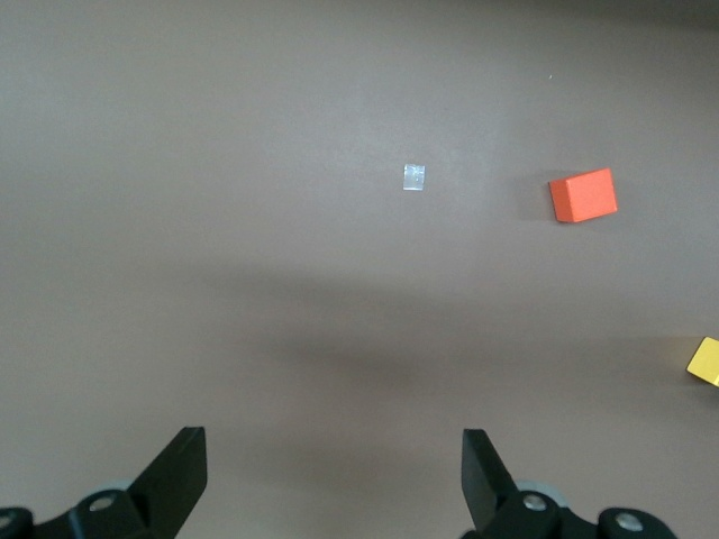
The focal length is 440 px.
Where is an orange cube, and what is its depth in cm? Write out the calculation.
Location: (582, 197)
Opposite edges: (578, 174), (589, 218)
Apparent size = √((589 − 578)² + (218 − 174)²) = 45 px
Real size ≈ 5.0 cm
Depth = focal length × real size / apparent size = 440 × 5.0 / 45 = 48.9 cm
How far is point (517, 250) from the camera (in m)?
0.538
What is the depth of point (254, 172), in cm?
53.2
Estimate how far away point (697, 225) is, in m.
0.527
